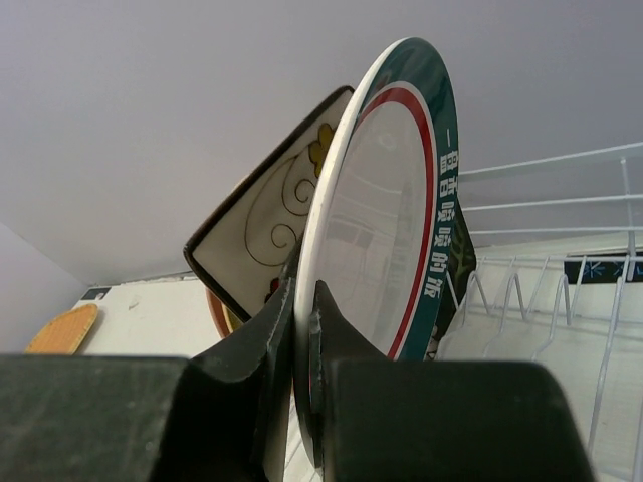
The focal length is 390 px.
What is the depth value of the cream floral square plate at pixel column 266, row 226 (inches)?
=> 11.2 inches from the camera.
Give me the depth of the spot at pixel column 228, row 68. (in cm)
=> It's roughly 40.8 centimeters from the lens.
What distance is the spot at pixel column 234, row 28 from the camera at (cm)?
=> About 37.3 centimeters from the camera.
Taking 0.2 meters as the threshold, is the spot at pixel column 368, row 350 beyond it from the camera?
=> nope
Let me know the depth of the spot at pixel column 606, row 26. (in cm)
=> It's 27.9 centimeters away.
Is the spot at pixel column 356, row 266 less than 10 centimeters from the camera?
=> nope
